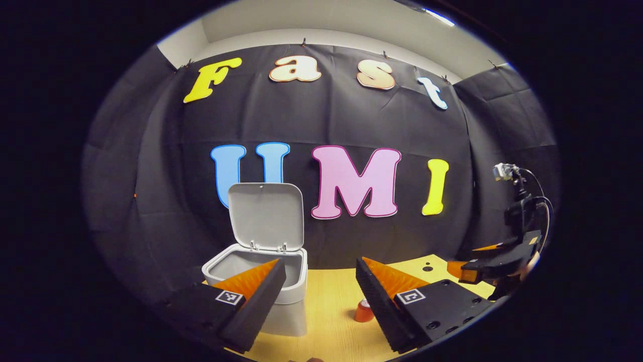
The additional distance from the camera to pixel (435, 160), beyond the wooden table at pixel (331, 301), is 16.3cm.
Of the pair pixel (205, 160) and pixel (292, 304), the one farther out is pixel (205, 160).
The grey desktop bin at pixel (285, 291) lies at roughly 21.8cm from the camera.
The depth of pixel (400, 128) is 58.9cm.
In camera coordinates, pixel (301, 206) has a depth of 37.9cm.
Measured in 3D, the distance from the wooden table at pixel (331, 301) to pixel (292, 304) is 32.5cm.
